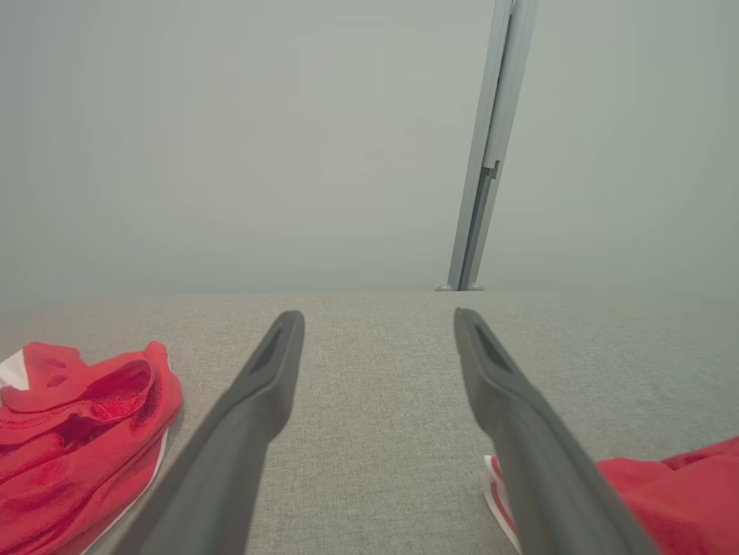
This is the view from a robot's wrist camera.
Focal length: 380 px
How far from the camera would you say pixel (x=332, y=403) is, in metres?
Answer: 0.282 m
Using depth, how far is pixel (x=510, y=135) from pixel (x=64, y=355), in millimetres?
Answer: 720 mm
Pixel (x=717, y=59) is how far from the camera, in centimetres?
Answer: 67.5 cm
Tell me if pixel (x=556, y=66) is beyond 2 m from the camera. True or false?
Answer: false
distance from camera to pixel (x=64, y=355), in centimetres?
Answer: 29.0 cm
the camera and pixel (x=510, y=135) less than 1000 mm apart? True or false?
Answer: true
